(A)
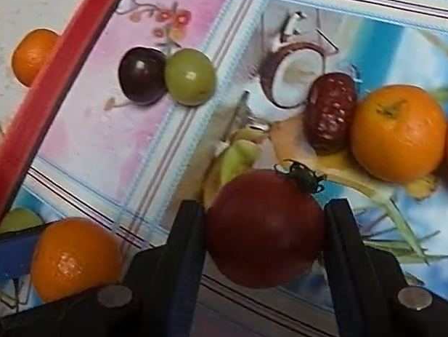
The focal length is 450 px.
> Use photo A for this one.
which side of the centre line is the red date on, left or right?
right
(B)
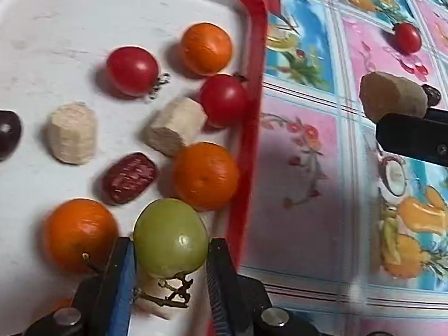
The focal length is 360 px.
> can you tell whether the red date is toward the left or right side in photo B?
left
